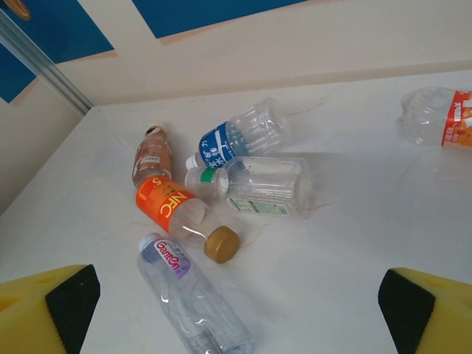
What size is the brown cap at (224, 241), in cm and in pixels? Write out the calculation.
Physical span: about 3.8 cm
Endpoints: (212, 260), (232, 230)
Span in pixels = sqrt((232 - 212)^2 + (260 - 230)^2) = 36 px
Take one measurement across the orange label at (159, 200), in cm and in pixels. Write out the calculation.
Physical span: about 5.4 cm
Endpoints: (148, 216), (174, 182)
Span in pixels = sqrt((174 - 148)^2 + (216 - 182)^2) = 43 px
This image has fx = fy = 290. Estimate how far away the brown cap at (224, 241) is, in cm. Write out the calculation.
Distance = focal length * physical span / span in pixels = 290 * 3.8 / 36 = 30.6 cm
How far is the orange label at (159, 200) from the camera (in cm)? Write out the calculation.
Distance = focal length * physical span / span in pixels = 290 * 5.4 / 43 = 36.4 cm
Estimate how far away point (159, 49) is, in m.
0.542
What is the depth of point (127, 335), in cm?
33.6
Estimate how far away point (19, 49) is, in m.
0.679
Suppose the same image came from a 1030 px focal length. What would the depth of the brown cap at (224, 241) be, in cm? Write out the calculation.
Distance = focal length * physical span / span in pixels = 1030 * 3.8 / 36 = 108.7 cm
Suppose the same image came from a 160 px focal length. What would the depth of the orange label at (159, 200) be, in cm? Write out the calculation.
Distance = focal length * physical span / span in pixels = 160 * 5.4 / 43 = 20.1 cm
